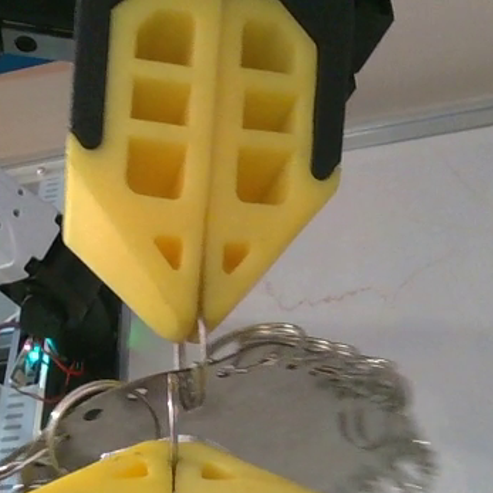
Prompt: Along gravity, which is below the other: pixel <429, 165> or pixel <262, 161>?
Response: It's pixel <429, 165>.

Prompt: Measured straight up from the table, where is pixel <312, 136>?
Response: Its height is 381 millimeters.

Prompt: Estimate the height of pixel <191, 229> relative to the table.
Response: It's 380 millimeters up.

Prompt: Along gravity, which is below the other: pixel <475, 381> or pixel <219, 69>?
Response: It's pixel <475, 381>.

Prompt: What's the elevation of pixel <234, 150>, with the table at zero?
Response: Its height is 385 millimeters.

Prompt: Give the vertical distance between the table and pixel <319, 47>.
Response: It's 390 millimeters up.

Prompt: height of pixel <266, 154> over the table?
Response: It's 382 millimeters up.

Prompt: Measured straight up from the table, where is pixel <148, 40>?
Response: It's 399 millimeters up.

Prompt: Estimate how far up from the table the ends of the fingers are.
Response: The tips are 358 millimeters up.

